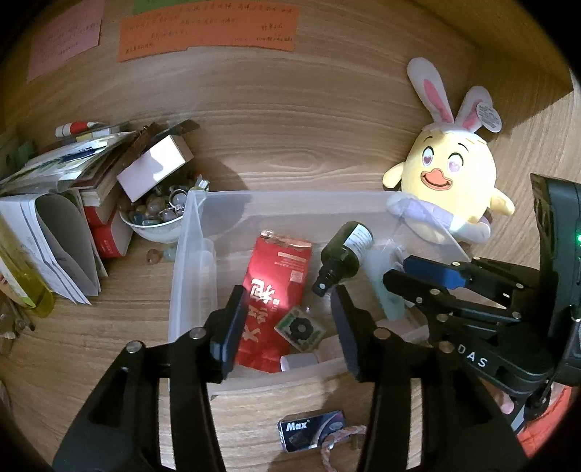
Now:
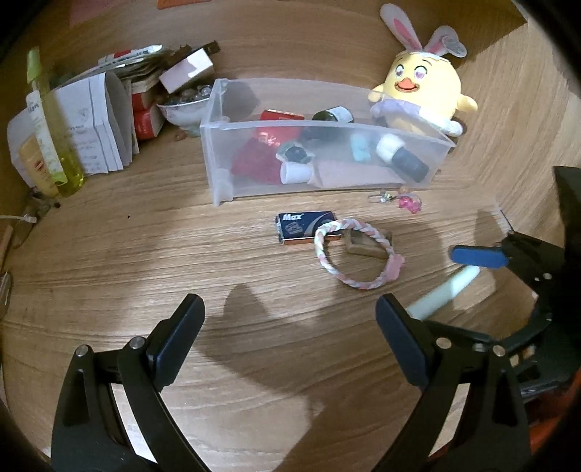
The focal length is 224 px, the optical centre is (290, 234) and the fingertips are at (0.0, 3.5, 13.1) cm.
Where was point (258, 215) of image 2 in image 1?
[256, 417]
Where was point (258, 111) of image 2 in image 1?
[250, 231]
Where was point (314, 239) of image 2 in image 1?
[320, 450]
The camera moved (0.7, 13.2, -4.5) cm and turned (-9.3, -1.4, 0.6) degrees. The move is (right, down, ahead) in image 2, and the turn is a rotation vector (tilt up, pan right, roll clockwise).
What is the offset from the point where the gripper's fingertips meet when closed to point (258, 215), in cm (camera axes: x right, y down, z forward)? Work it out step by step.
In image 1: (256, 417)
Lens distortion: too large to triangulate
Depth by eye: about 19.0 cm
Right of the camera = (x - centre x) * depth / focal length = (258 - 290) * 19.0 / 224 = -2.7 cm
Down from the camera = (y - centre y) * depth / focal length = (215 - 234) * 19.0 / 224 = -1.6 cm
Offset = (right, down, depth) - fingertips = (-2.7, -1.6, 19.0) - (0.0, 3.5, 13.1) = (-2.7, -5.1, 5.9) cm
Would closing now pinch that exact spot? no
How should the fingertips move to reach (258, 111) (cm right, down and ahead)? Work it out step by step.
In image 1: (250, 231)
Lens distortion: too large to triangulate
Depth by eye: about 27.6 cm
Right of the camera: about -4.5 cm
Down from the camera: about -17.2 cm
Offset = (right, down, depth) - fingertips = (-4.5, -17.2, 27.6) - (0.0, 3.5, 13.1) = (-4.5, -20.7, 14.5) cm
Would closing now pinch that exact spot? no
